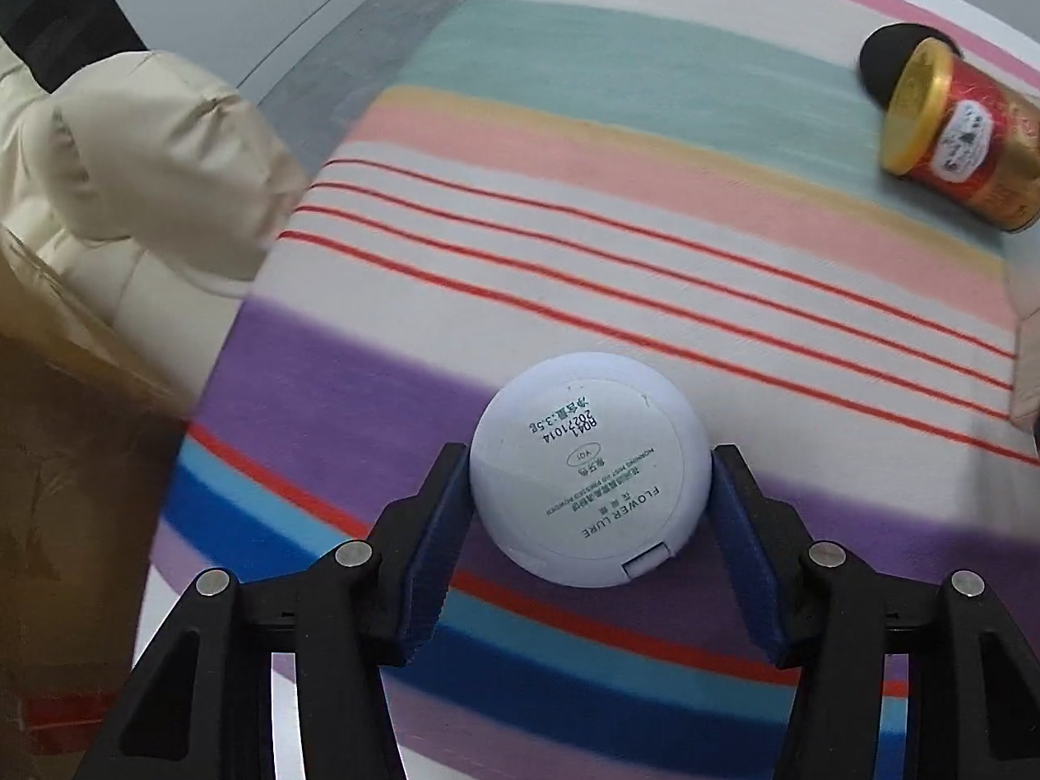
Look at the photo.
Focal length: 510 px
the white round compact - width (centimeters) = 5
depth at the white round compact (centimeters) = 11
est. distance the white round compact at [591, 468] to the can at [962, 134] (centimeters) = 15
